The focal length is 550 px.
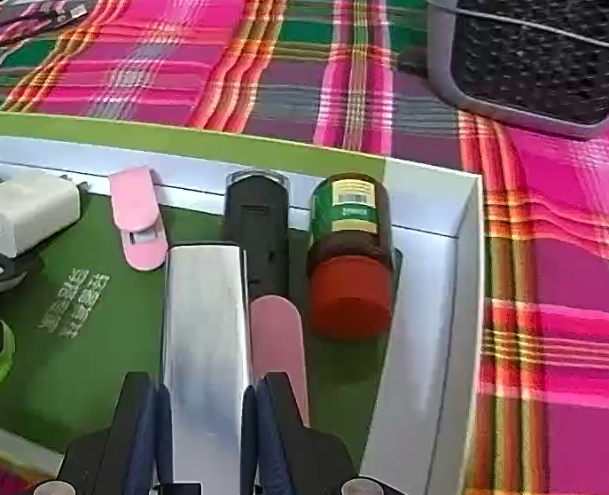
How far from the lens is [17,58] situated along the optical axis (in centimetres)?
33.5

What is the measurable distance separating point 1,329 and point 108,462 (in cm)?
6.7

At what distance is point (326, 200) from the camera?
0.197 meters

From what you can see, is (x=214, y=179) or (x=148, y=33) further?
(x=148, y=33)

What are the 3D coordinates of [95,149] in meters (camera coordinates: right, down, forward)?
(-0.095, -0.046, 0.234)

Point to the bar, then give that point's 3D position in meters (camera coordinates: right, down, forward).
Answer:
(204, 357), at (-0.023, 0.026, 0.125)

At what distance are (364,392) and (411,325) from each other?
3.3cm

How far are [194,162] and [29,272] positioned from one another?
0.084 m

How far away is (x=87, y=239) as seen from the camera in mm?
220

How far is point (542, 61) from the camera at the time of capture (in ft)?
0.812

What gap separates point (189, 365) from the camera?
12.4cm

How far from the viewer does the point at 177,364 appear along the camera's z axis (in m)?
0.124

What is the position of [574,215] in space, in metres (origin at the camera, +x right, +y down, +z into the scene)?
(0.132, -0.015, 0.241)

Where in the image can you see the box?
(460, 278)

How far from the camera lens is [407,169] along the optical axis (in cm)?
20.6

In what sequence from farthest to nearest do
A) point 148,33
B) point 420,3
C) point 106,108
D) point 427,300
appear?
point 420,3, point 148,33, point 106,108, point 427,300

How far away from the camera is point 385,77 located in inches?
11.83

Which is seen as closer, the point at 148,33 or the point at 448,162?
the point at 448,162

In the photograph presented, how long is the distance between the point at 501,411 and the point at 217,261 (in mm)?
112
